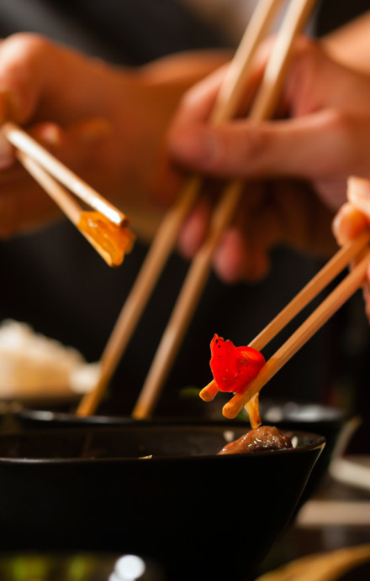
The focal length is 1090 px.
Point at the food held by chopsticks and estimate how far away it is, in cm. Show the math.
Position in the image: (234, 373)
Edge pixels: (216, 334), (254, 427)
Size in the image = √((254 - 216)² + (427 - 334)²) = 100 px
Actual size ≈ 4.3 cm
Distance = focal length × actual size / size in the image = 1090 × 4.3 / 100 = 46.9 cm
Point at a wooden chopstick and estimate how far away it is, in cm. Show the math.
Position in the image: (62, 201)
Edge pixels: (21, 151), (114, 265)
Size in the image = √((114 - 21)² + (265 - 151)²) = 147 px
Actual size ≈ 7.6 cm
Distance = focal length × actual size / size in the image = 1090 × 7.6 / 147 = 56.4 cm
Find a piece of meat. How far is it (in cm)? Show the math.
Position in the image: (258, 442)
Edge pixels: (219, 452), (288, 437)
Size in the image = √((288 - 219)² + (452 - 437)²) = 71 px
Actual size ≈ 3.0 cm
Distance = focal length × actual size / size in the image = 1090 × 3.0 / 71 = 46.1 cm
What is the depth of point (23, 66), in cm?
75.7
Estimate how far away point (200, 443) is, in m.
0.511
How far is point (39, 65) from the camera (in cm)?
78.2
